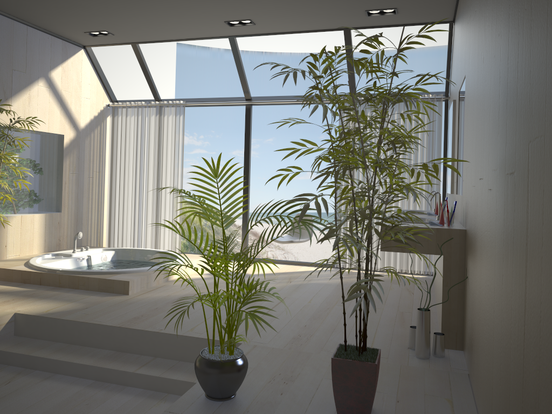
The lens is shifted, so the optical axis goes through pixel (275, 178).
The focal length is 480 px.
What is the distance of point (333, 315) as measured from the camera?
3788 mm

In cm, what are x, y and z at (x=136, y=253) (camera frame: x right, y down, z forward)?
(-175, 94, 598)

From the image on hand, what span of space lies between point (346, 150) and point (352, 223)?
45 cm

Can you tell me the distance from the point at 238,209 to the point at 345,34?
3.63 meters

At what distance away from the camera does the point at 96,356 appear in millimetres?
3224

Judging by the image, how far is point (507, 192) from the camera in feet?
5.26

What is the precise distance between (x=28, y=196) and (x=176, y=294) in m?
2.42

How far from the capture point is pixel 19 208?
212 inches

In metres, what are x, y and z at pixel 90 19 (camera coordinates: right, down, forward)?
(-2.01, -1.73, 5.18)

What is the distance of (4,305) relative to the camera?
3.78m

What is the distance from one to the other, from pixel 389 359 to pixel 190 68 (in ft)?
46.8

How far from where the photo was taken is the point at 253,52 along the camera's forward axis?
16.4m

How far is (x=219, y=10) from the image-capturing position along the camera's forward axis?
481 centimetres

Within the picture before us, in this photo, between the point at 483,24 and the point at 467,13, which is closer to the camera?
the point at 483,24

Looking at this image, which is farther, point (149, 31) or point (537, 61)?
point (149, 31)

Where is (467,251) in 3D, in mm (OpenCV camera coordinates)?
(1171, 447, 2916)

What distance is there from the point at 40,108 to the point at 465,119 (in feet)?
15.3

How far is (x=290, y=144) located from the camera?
53.9 feet

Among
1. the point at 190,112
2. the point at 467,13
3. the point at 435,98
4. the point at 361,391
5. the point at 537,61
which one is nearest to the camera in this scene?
the point at 537,61

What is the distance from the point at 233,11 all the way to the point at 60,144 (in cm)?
283

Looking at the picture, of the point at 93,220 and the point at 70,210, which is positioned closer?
the point at 70,210

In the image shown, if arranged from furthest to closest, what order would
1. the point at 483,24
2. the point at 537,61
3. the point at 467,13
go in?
the point at 467,13 > the point at 483,24 > the point at 537,61

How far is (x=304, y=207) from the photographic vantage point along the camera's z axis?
1922 millimetres
